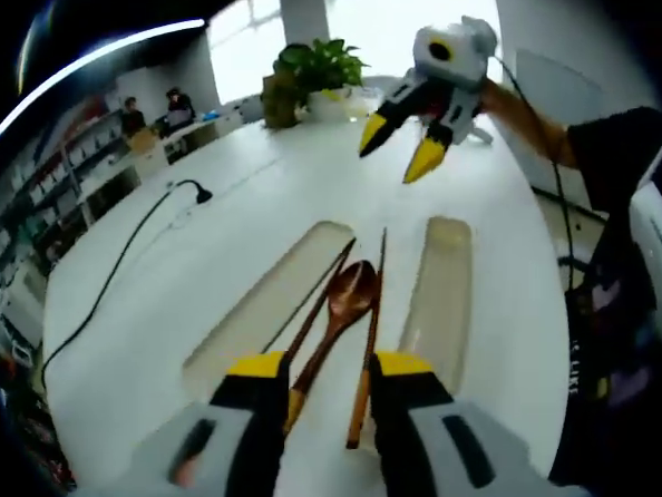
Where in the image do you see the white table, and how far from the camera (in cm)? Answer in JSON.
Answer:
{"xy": [169, 320], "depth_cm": 20.5}

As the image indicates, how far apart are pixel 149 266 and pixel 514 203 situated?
594 mm

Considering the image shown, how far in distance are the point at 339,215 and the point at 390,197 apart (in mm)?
85

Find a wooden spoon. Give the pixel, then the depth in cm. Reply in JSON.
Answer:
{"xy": [341, 303], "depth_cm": 19.2}

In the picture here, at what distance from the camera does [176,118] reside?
7.926 feet

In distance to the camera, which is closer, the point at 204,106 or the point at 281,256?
the point at 281,256

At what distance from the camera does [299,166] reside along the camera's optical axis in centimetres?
46.8

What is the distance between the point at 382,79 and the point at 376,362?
8.676 feet

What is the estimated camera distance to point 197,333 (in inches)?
7.56

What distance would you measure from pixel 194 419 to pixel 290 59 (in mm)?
975

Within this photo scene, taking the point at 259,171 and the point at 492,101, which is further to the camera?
the point at 259,171

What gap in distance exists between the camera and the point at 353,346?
0.566 ft

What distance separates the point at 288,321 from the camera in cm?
19.7

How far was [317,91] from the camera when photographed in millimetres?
744

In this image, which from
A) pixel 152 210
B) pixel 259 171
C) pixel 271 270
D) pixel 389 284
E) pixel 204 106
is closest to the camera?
pixel 389 284

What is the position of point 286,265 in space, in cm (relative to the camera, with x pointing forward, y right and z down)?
(24.9, -4.8, 1.9)

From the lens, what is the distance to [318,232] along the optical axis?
28.7 cm

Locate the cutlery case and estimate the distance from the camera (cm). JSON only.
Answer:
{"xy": [266, 303], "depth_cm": 21.4}

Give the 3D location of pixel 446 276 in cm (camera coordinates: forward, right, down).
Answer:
(21.0, 11.4, 2.8)

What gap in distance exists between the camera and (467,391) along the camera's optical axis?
12.6 centimetres
